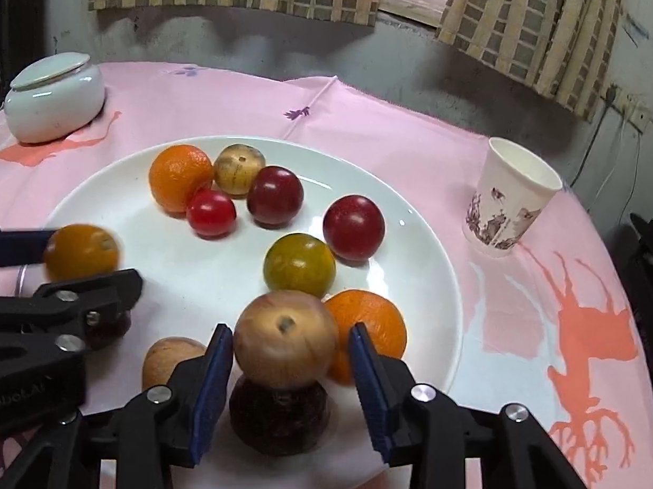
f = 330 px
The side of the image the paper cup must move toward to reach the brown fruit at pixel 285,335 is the left.
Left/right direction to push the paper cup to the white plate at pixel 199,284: left.
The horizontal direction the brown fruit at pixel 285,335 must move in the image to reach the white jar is left.
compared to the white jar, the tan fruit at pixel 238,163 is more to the right in this shot.
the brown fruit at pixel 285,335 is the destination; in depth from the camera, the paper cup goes closer
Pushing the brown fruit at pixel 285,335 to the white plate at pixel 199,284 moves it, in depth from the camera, farther
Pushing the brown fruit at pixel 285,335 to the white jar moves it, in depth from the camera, farther
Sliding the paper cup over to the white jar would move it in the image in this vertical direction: up.
